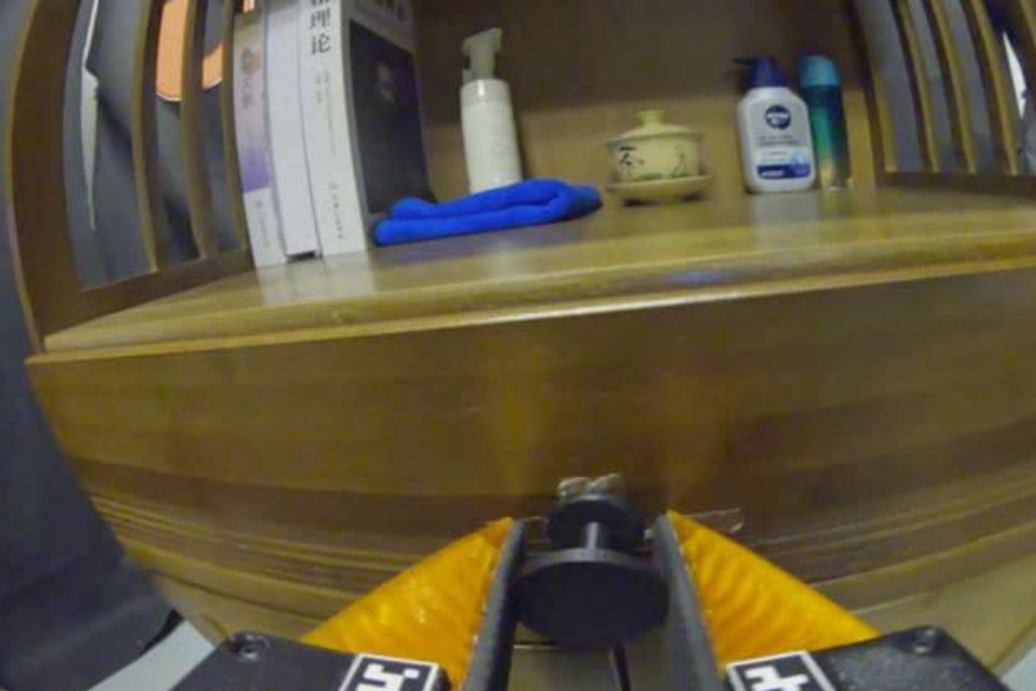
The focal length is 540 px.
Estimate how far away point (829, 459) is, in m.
0.129
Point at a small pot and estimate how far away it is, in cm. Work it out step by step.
Location: (657, 149)
Edges: (607, 148), (700, 141)
Apparent size = √((700 − 607)² + (148 − 141)²) = 93 px
Real size ≈ 6.9 cm
Depth = focal length × real size ÷ apparent size = 540 × 6.9 ÷ 93 = 40.1 cm
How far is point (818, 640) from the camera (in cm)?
7.1
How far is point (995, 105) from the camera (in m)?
0.229
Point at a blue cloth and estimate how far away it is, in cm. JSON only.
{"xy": [532, 202], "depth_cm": 32.5}
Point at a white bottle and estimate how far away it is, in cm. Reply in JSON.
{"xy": [488, 108], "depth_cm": 39.4}
